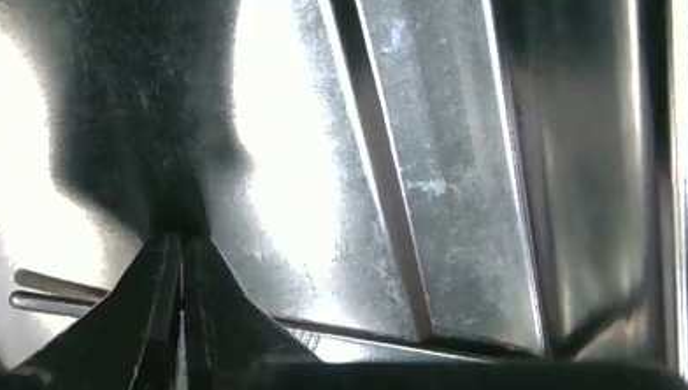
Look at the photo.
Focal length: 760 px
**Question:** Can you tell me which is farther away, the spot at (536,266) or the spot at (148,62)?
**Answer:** The spot at (536,266)

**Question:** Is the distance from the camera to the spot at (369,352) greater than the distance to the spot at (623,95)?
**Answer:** Yes

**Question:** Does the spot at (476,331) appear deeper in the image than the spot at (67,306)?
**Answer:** Yes

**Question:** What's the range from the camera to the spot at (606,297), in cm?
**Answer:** 17.7 cm

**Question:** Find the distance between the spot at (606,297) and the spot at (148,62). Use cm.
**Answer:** 10.9 cm

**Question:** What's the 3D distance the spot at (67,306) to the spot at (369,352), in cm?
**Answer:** 6.8 cm

